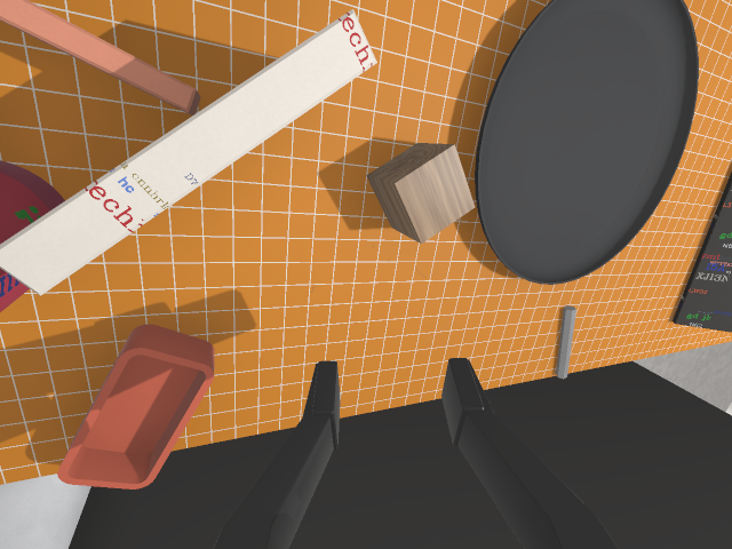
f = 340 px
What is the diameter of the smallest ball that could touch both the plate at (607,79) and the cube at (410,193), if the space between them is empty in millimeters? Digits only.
16

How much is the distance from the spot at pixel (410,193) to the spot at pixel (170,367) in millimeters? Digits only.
139

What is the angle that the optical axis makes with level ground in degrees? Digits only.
59

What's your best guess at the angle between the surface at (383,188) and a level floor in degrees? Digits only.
90

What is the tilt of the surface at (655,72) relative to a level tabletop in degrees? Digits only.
2

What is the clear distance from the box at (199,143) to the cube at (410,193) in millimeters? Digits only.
43

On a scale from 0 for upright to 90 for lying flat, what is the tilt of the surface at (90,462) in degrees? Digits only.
0

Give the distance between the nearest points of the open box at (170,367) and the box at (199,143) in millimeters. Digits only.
45

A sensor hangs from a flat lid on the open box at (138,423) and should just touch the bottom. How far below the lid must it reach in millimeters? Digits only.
17

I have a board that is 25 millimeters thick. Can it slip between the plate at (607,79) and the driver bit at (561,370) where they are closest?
Yep.

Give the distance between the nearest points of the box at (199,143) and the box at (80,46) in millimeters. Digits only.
4

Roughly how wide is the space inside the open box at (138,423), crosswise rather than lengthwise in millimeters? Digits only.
31

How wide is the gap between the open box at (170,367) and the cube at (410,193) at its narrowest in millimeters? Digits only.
111

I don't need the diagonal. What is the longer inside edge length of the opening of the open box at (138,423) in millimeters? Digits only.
66

